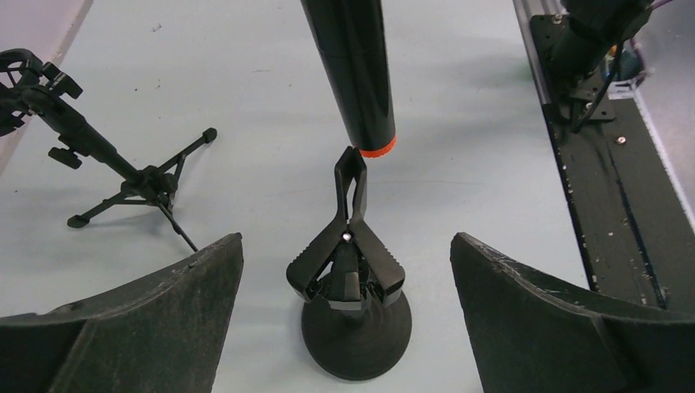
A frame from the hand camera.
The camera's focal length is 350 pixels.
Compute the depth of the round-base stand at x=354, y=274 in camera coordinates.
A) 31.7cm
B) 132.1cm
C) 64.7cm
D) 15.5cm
D
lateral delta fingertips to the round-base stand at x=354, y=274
right: 0.3cm
